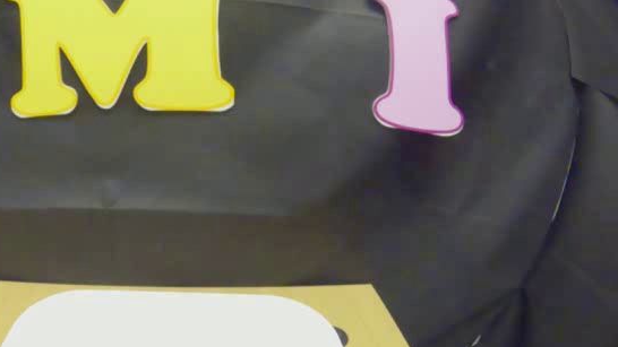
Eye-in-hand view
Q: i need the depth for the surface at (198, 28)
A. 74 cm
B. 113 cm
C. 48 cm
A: C. 48 cm
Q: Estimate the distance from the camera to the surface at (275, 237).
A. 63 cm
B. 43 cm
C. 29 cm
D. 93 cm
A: A. 63 cm
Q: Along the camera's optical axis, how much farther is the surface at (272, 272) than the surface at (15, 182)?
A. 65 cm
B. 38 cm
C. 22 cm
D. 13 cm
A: C. 22 cm
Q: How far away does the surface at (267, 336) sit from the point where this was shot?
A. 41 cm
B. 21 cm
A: B. 21 cm
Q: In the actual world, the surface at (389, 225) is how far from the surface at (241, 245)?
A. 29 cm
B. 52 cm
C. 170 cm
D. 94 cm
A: A. 29 cm
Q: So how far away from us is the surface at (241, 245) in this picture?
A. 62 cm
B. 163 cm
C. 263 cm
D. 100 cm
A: A. 62 cm
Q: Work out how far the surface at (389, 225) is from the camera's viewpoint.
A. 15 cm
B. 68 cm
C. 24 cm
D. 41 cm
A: B. 68 cm
